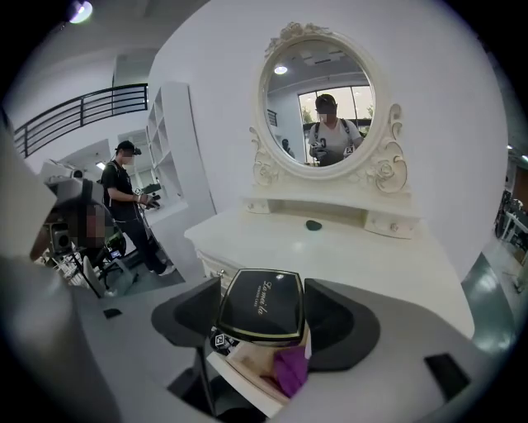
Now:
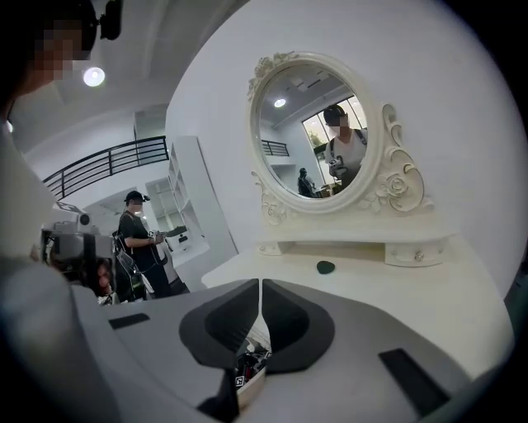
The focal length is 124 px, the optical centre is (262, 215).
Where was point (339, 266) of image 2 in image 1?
[325, 226]
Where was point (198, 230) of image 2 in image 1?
[174, 188]
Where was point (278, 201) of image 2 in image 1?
[273, 161]
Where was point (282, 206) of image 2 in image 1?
[276, 168]
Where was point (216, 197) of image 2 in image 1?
[200, 152]
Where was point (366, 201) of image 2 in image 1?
[356, 176]
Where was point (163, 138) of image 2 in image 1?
[145, 86]
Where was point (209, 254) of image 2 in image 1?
[187, 213]
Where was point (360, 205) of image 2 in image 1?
[350, 178]
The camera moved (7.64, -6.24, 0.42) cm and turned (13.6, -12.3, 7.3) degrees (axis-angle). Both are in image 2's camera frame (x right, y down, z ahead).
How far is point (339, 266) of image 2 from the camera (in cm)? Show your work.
In image 1: (325, 226)
Lens distortion: too large to triangulate
Depth ≈ 33.6 cm
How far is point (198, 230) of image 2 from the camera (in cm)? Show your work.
In image 1: (174, 188)
Lens distortion: too large to triangulate
Depth ≈ 156.5 cm
